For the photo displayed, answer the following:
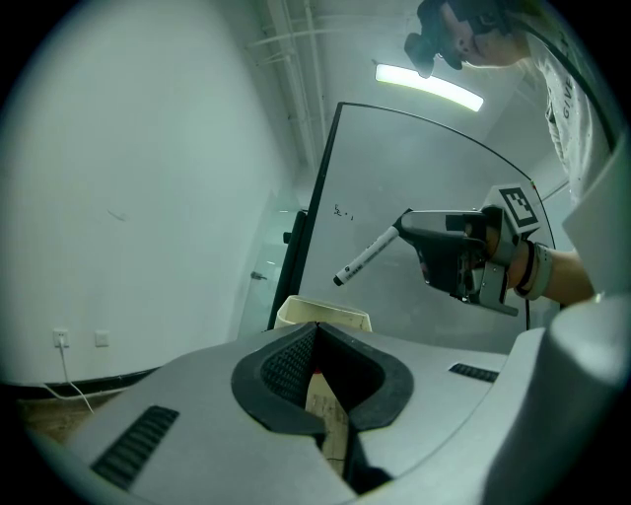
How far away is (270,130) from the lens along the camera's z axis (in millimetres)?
1635

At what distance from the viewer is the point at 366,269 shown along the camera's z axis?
282mm

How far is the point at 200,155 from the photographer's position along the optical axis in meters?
0.874

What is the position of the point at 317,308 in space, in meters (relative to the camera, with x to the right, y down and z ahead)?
(0.004, 0.086, 0.216)

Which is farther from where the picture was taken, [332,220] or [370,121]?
[370,121]

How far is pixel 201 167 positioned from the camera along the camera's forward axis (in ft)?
3.019

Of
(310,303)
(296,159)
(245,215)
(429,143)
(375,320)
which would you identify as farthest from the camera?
(296,159)

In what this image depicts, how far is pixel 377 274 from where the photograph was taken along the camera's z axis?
278mm

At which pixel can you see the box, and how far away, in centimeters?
(331,316), 20.9 centimeters

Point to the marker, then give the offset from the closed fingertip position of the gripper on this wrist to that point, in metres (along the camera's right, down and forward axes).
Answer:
[367,257], offset (0.060, -0.045, 0.079)

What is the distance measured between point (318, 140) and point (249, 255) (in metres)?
2.284

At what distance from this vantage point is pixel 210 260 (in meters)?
1.193

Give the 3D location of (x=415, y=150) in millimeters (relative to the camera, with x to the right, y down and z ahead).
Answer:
(321, -324, 370)

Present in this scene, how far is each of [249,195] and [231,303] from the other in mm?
1250

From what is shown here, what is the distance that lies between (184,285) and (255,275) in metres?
0.888

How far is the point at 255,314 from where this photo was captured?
170.2 centimetres

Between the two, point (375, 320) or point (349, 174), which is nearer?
point (375, 320)

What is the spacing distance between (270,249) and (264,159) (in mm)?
1208

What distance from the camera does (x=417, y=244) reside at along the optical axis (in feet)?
0.613
